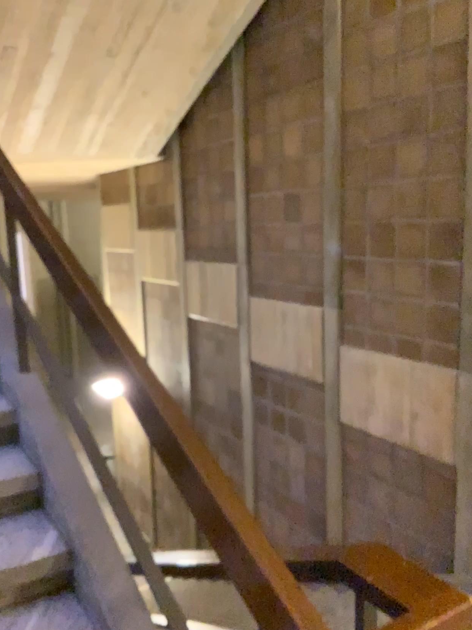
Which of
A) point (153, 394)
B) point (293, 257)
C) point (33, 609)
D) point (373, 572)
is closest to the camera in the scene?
point (373, 572)

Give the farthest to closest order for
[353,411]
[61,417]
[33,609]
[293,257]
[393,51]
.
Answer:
[293,257]
[353,411]
[393,51]
[61,417]
[33,609]

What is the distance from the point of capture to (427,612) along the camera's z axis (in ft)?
3.47

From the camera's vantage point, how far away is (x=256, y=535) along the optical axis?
112 centimetres

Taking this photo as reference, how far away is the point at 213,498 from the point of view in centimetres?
122

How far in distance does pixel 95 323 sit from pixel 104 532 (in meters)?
0.71

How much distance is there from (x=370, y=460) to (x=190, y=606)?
204 centimetres

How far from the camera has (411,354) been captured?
13.3ft

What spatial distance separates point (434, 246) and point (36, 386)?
2500 millimetres

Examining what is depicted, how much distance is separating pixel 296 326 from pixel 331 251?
72 centimetres

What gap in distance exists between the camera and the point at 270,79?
16.4 ft

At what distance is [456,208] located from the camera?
361cm

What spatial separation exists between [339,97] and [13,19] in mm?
2311

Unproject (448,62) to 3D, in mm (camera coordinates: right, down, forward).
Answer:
(1206, -1434, 3548)

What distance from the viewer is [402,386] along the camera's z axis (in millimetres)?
4124

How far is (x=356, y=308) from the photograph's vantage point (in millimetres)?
4456

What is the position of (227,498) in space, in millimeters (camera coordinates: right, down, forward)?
(-16, 356, 1206)

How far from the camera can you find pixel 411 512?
4.18 metres

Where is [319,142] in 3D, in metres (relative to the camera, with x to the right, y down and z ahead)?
(0.61, -1.25, 4.53)

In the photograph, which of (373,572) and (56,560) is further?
(56,560)

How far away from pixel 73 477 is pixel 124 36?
3.73m

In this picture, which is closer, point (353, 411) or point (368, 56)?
point (368, 56)

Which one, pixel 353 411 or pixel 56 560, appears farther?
pixel 353 411
